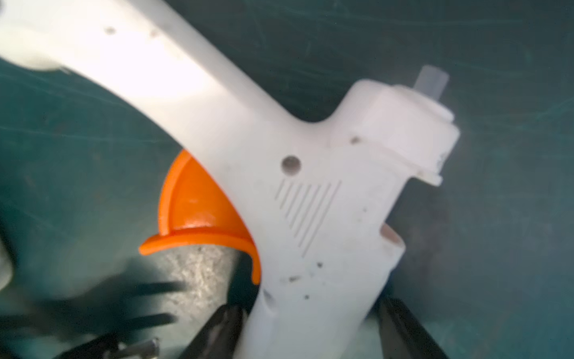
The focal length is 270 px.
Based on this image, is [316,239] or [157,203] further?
[157,203]

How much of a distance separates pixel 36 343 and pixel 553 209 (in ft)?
0.598

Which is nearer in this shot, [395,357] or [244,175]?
[244,175]

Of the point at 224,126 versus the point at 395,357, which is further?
the point at 395,357

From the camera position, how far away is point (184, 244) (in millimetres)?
83

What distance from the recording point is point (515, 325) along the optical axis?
96 mm

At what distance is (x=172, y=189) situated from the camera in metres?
0.080

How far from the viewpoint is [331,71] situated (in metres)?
0.077

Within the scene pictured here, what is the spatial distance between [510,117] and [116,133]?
0.393 feet

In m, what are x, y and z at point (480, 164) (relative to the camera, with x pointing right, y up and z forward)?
(0.062, 0.005, 0.083)

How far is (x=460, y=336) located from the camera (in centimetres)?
9.8

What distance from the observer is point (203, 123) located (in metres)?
0.062

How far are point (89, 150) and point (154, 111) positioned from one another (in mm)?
36

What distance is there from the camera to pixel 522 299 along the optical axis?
94 millimetres

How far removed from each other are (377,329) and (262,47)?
0.318 feet

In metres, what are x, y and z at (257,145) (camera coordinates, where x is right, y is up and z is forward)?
(-0.006, 0.007, 0.062)

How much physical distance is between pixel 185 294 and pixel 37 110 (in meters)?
0.067

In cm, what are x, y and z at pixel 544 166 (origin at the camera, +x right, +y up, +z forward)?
(8.4, 0.4, 8.2)

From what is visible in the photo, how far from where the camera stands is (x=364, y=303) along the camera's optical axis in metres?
0.069

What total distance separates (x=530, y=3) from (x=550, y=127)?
0.116 ft

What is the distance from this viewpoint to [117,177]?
0.085m
